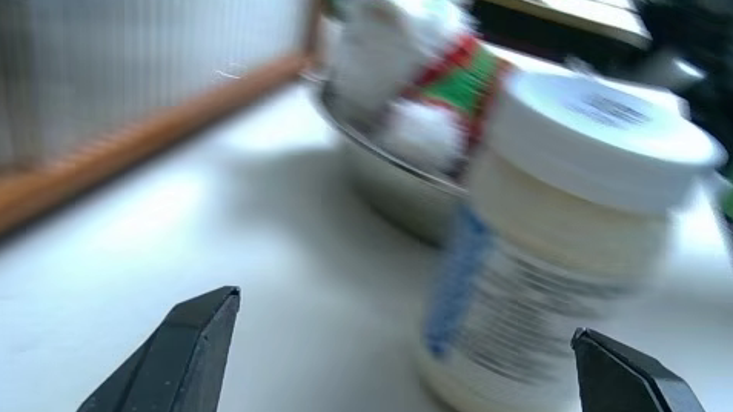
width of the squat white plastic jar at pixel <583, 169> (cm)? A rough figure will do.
My estimate is 6cm.
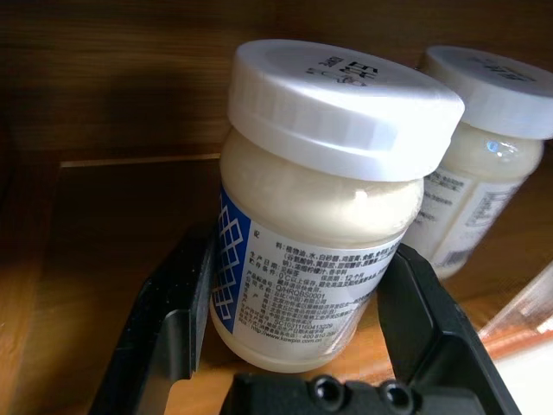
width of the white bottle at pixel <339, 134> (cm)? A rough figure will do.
My estimate is 5cm.
